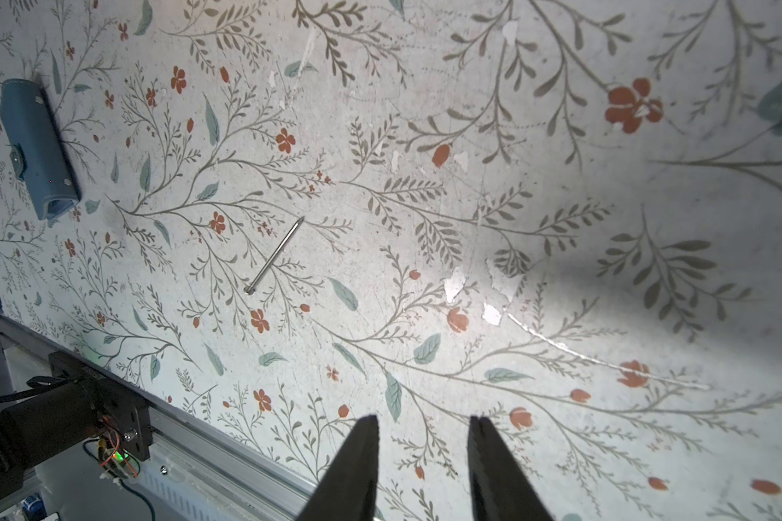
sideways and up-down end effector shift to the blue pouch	Left 34.4 cm, up 0.4 cm
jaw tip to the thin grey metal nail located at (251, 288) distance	18.8 cm
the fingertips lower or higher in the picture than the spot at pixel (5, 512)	Higher
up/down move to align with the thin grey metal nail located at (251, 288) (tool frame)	Down 3.4 cm
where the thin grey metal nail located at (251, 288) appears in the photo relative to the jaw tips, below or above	Above
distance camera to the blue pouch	29.1 cm
